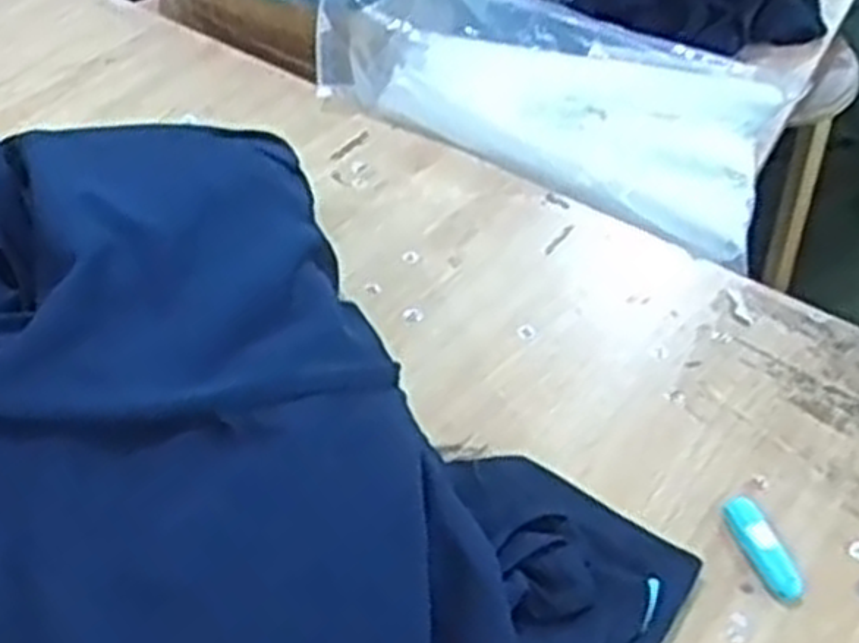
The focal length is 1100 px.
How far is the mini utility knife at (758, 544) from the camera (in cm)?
64.9
